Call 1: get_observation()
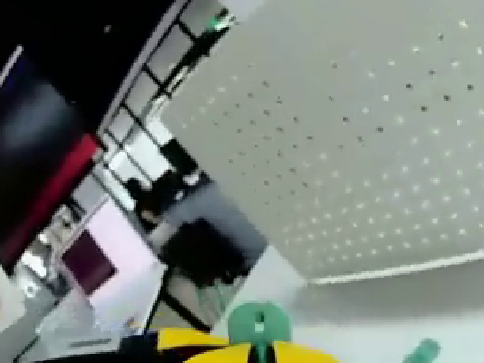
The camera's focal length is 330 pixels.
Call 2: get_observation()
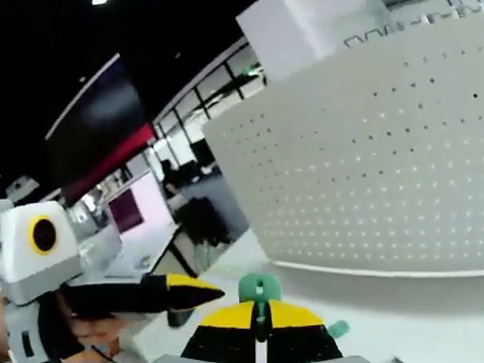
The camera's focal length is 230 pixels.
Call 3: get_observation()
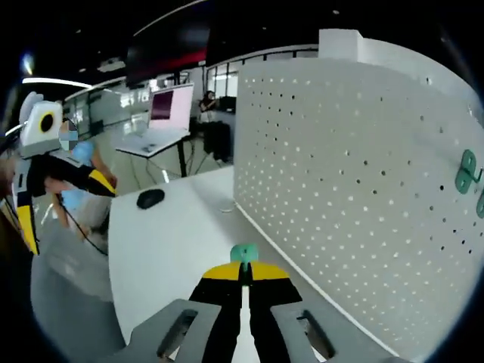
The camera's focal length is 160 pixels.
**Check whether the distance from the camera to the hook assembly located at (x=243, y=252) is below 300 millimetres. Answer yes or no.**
yes

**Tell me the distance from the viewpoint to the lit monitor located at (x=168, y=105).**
approximately 684 millimetres

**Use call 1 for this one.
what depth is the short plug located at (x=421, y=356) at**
approximately 275 millimetres

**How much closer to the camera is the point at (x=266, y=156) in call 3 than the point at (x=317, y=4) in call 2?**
1723 millimetres

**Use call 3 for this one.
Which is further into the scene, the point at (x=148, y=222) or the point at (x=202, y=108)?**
the point at (x=202, y=108)

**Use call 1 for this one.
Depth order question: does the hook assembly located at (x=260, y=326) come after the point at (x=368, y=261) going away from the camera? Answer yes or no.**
no

